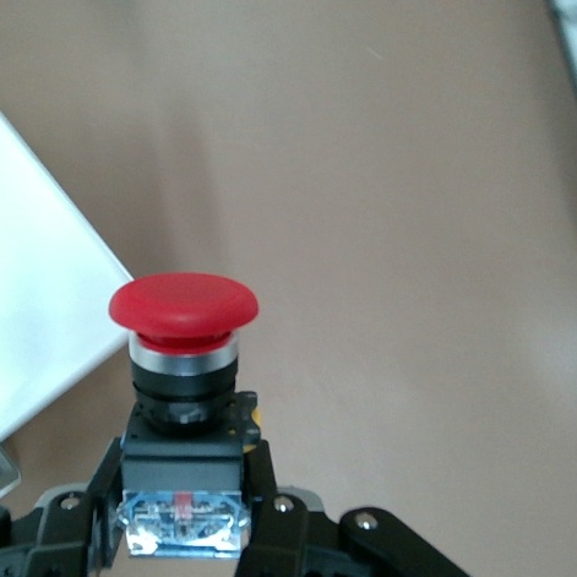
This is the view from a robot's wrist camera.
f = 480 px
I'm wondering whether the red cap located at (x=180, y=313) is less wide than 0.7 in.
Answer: no
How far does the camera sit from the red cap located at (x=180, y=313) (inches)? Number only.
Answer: 4.8
